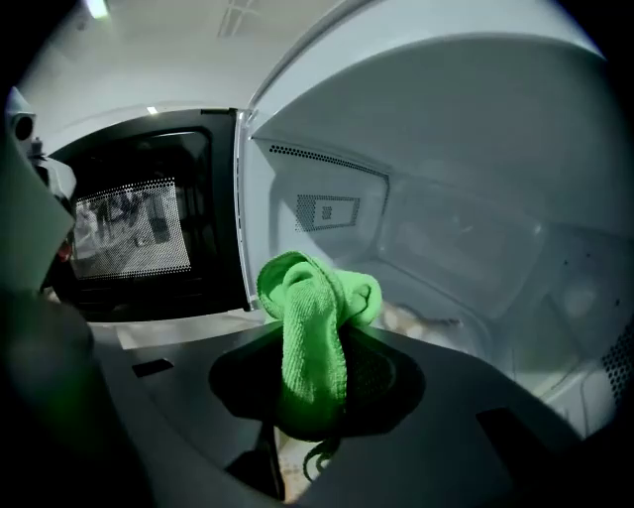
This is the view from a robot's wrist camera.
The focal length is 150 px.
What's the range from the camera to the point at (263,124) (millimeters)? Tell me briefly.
Roughly 95 mm.
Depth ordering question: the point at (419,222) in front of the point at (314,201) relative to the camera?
Nope.
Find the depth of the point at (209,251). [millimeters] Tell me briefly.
The depth is 149 mm.
